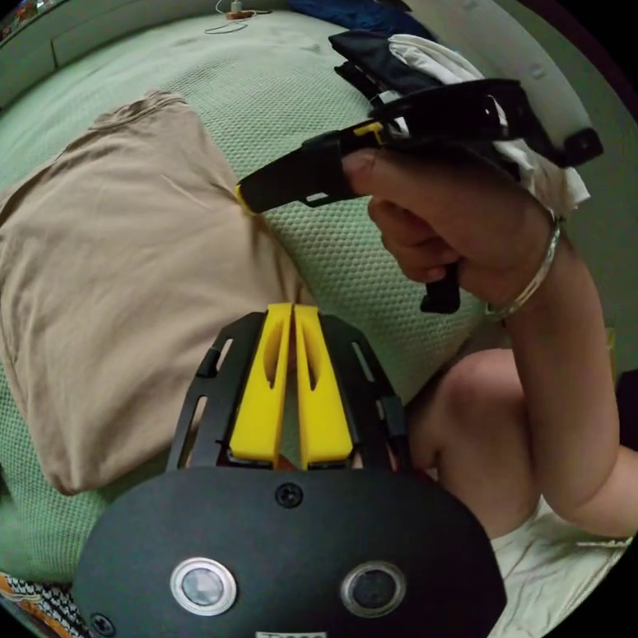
<question>What is the distance between the surface at (x=97, y=413) and the surface at (x=354, y=219), measured point to point? Reply in plain English.</question>
<answer>The straight-line distance between the surface at (x=97, y=413) and the surface at (x=354, y=219) is 0.325 metres.</answer>
<question>Check whether the distance from the camera to the surface at (x=211, y=142) exceeds 0.4 metres. Yes or no?</question>
<answer>No</answer>
<question>Find the distance between the surface at (x=110, y=193) and the camera. Reply in plain English.</question>
<answer>The z-distance from the camera to the surface at (x=110, y=193) is 0.160 metres.</answer>
<question>Say the depth of the surface at (x=153, y=267). Reply in plain English.</question>
<answer>The surface at (x=153, y=267) is at a depth of 0.168 metres.</answer>
<question>What's the depth to the surface at (x=97, y=413)? Reply in plain English.</question>
<answer>The surface at (x=97, y=413) is at a depth of 0.127 metres.</answer>
<question>Estimate the true distance between the surface at (x=323, y=527) and the surface at (x=329, y=286). Reply in plain English.</question>
<answer>The real-world distance between the surface at (x=323, y=527) and the surface at (x=329, y=286) is approximately 0.204 metres.</answer>
<question>depth check: the surface at (x=323, y=527) beyond the surface at (x=329, y=286)? Yes or no?</question>
<answer>No</answer>
<question>How much distance separates the camera from the surface at (x=354, y=219)? Reply in plain English.</question>
<answer>The picture puts the surface at (x=354, y=219) at a depth of 0.251 metres.</answer>
